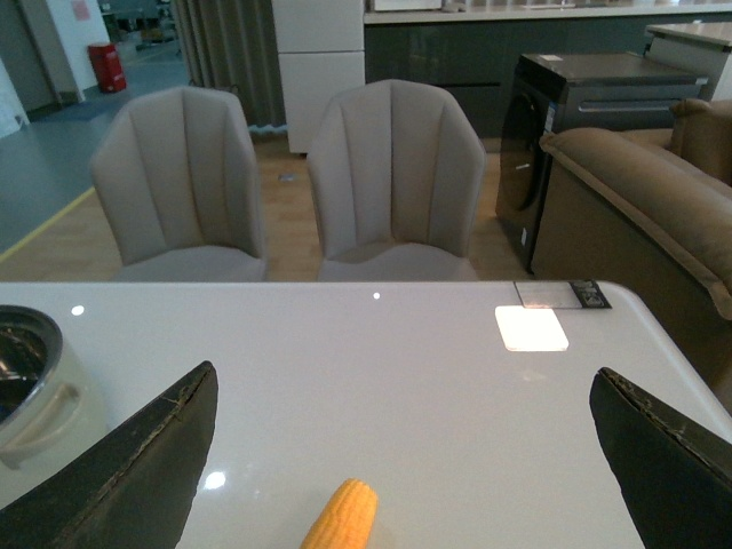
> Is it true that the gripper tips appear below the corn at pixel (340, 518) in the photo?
No.
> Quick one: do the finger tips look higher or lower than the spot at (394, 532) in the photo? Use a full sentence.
In the photo, the finger tips appear higher than the spot at (394, 532).
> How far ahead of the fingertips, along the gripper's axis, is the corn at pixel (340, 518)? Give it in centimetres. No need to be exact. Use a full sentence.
Only counting the approach direction, the corn at pixel (340, 518) is forward of the fingertip plane by 15 cm.
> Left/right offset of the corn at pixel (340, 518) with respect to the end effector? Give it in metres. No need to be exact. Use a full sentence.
For the fingers to line up with the corn at pixel (340, 518), the hand should shift 0.03 m to the left.
